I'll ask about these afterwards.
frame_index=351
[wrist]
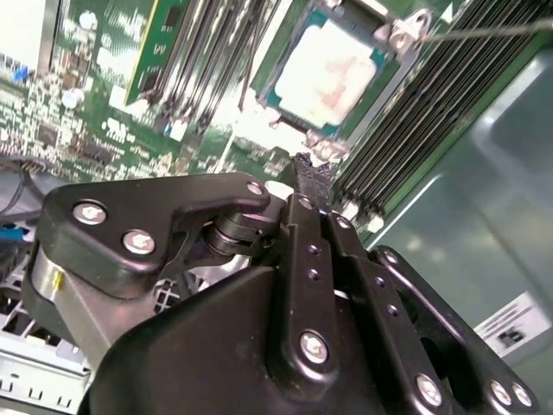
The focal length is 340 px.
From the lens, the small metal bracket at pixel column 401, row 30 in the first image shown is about 17.0 cm away.
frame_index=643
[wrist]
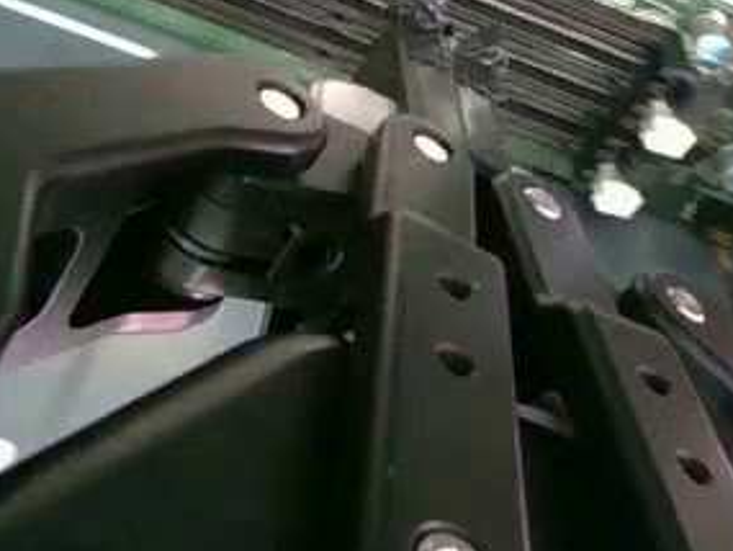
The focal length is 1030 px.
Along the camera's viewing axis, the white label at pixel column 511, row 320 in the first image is 13.4 cm out.
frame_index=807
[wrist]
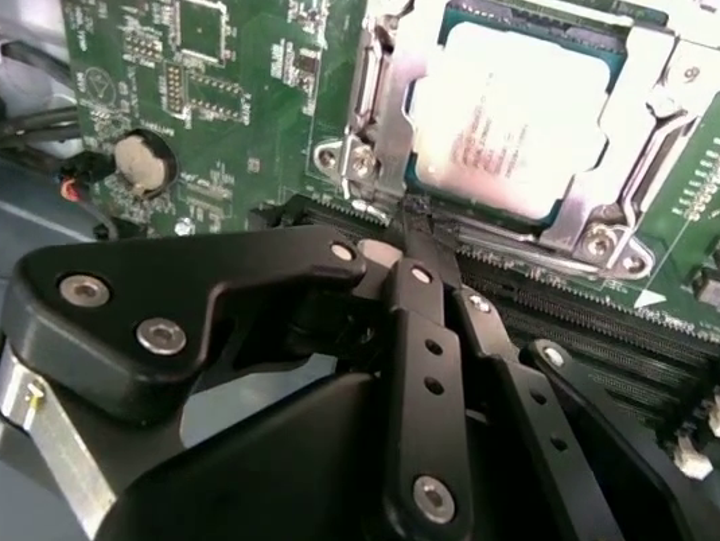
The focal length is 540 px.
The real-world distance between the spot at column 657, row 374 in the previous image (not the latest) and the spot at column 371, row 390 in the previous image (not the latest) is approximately 3.3 cm.
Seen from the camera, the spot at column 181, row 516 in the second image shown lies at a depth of 6.9 cm.
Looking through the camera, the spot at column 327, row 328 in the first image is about 6.8 cm away.
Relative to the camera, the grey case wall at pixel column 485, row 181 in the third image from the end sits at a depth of 17.6 cm.
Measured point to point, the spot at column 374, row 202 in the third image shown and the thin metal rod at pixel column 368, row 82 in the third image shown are 3.7 cm apart.
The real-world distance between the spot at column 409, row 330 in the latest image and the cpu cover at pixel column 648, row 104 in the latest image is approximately 8.0 cm.
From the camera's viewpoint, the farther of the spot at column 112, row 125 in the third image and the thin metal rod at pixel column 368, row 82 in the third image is the spot at column 112, row 125 in the third image.
